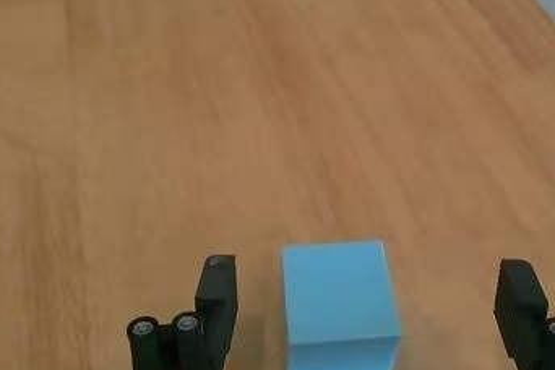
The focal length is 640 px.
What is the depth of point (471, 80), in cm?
28.6
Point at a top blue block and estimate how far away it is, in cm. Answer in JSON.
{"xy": [339, 291], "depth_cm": 17.5}
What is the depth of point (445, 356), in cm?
19.4
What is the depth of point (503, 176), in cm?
24.7
